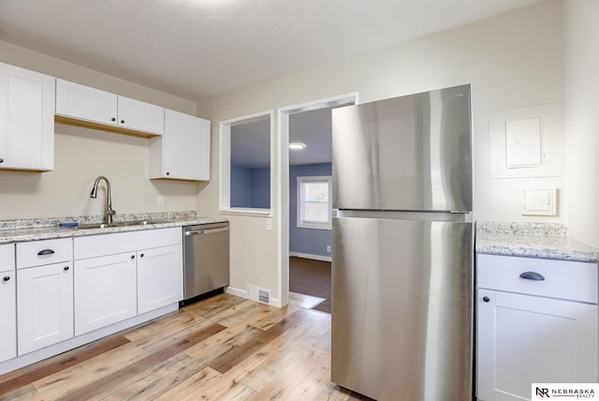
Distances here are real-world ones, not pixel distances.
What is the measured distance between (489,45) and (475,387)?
2092 millimetres

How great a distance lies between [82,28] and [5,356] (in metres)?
2.28

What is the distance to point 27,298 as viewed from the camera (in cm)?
180

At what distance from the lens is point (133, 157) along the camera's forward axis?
296 cm

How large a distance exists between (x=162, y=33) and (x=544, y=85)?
263 centimetres

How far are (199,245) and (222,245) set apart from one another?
294mm

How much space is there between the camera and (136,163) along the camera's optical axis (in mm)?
2982

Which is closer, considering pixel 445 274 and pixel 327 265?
pixel 445 274

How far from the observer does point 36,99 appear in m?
2.06

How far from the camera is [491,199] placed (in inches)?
70.9

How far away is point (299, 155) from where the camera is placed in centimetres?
560

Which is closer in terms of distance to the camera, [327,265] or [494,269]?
[494,269]

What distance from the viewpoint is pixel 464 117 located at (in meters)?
1.30

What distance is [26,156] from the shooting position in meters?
2.03

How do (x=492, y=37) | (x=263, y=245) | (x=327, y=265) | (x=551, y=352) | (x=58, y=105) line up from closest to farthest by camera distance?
(x=551, y=352) < (x=492, y=37) < (x=58, y=105) < (x=263, y=245) < (x=327, y=265)

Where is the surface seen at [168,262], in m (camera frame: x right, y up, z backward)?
(-1.30, -0.62, -2.66)

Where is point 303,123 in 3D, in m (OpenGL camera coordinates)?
(0.06, 1.06, -3.69)

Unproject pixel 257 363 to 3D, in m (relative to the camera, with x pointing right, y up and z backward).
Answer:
(-0.29, -1.15, -1.89)

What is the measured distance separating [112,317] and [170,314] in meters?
0.55

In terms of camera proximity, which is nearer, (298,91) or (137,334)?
(137,334)

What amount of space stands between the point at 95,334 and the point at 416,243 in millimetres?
2531

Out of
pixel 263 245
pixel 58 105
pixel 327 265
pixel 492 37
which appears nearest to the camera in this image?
pixel 492 37

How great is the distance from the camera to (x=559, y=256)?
1.17 m
